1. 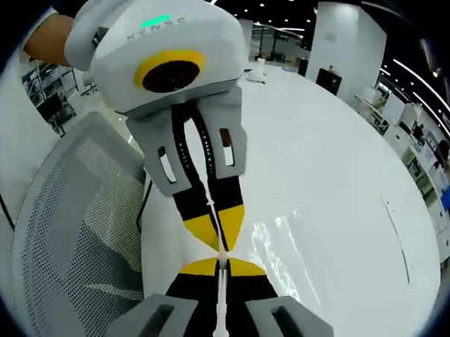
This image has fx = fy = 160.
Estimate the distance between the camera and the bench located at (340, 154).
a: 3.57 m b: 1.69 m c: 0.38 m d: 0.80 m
c
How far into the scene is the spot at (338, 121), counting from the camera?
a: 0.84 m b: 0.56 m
b
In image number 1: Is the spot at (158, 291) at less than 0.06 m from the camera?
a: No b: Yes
a
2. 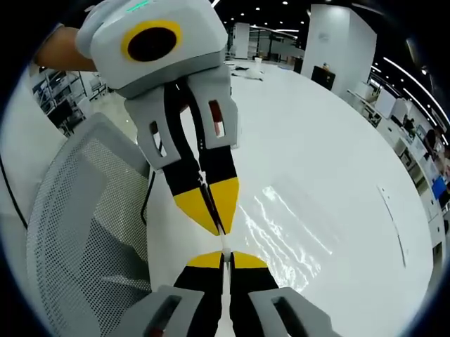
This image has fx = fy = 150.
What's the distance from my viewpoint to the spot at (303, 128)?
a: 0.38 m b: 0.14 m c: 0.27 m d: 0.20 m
a
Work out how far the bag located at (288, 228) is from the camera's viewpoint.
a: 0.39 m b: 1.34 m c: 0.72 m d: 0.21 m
d
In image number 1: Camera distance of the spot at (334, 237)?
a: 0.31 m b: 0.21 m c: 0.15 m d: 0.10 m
b
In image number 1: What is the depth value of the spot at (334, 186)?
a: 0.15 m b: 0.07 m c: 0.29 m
c
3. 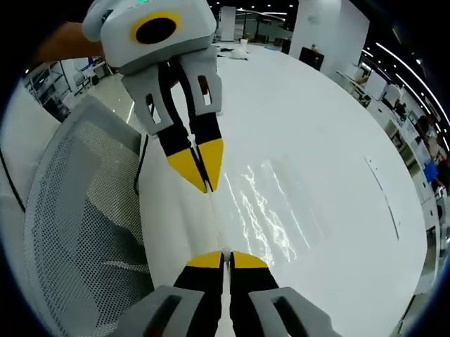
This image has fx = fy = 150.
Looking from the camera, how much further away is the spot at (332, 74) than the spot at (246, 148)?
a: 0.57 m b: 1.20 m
b
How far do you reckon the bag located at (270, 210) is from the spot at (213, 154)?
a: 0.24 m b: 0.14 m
b
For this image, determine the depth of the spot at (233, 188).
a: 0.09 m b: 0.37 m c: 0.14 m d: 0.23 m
d
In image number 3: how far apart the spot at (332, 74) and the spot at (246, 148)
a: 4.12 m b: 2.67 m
b
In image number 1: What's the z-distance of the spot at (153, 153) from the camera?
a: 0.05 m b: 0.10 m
b
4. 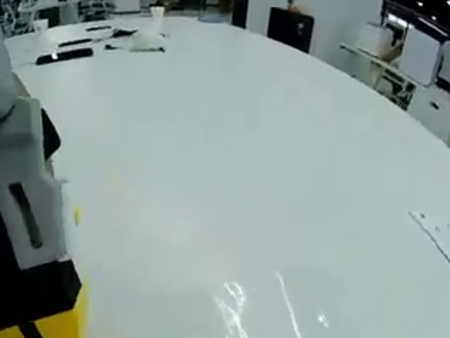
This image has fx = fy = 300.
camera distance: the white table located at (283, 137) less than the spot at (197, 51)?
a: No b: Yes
b
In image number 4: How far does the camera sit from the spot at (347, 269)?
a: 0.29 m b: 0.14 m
a
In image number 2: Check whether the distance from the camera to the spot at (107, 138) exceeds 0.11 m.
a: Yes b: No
a
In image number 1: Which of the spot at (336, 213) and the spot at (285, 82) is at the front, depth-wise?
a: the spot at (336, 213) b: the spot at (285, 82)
a
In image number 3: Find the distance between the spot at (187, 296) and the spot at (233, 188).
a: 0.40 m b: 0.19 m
b
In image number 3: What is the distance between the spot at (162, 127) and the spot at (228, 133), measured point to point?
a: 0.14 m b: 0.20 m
b
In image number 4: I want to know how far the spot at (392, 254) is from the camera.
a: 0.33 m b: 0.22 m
a
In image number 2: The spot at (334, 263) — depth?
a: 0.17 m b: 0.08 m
a
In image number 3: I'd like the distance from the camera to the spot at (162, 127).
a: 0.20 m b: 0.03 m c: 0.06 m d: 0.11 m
d
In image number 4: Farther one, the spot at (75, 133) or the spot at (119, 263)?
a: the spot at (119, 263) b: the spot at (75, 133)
b
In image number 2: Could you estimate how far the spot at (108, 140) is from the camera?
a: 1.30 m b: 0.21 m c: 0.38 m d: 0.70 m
b
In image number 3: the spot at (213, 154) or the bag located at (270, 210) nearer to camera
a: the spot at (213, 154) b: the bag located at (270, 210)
a
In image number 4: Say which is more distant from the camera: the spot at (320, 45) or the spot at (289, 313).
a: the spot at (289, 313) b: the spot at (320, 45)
b
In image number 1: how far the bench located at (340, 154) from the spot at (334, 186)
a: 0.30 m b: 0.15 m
b
